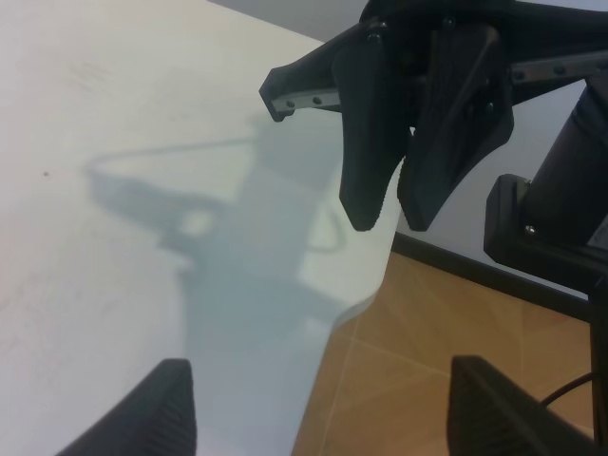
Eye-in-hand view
Work out how far the surface at (512, 294) is from the camera's viewpoint.
(A) 141.2 centimetres (B) 645.4 centimetres (C) 301.8 centimetres
(A) 141.2 centimetres
Am I right that the surface at (351, 421) is closer to the camera than the surface at (139, 138), or not?
(A) No (B) Yes
(A) No
I wonder if the surface at (70, 203) is further away from the camera than the surface at (548, 373).
(A) Yes (B) No
(B) No
What's the 3D distance the surface at (70, 203) to the surface at (548, 373)?
(A) 118.4 centimetres (B) 66.9 centimetres
(A) 118.4 centimetres
dist the surface at (160, 317) to the surface at (229, 248)?
(A) 7.0 centimetres (B) 1.6 centimetres (C) 3.4 centimetres
(A) 7.0 centimetres
Distance, the surface at (512, 294) to the surface at (351, 421)?
(A) 388.0 centimetres (B) 203.5 centimetres (C) 106.7 centimetres (D) 56.0 centimetres
(D) 56.0 centimetres
please estimate depth for the surface at (229, 248)
(A) 38.5 centimetres (B) 21.8 centimetres (C) 12.4 centimetres
(A) 38.5 centimetres
